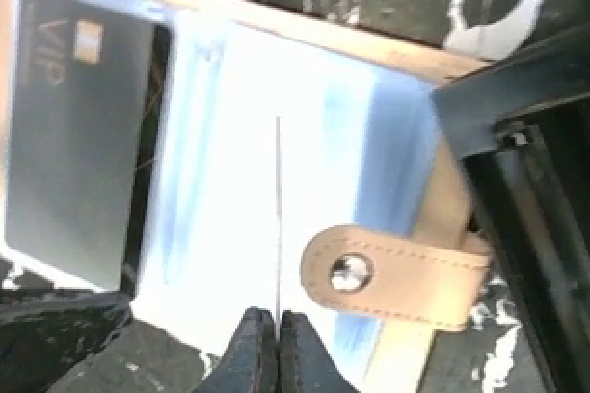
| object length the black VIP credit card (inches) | 3 |
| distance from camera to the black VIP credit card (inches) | 9 |
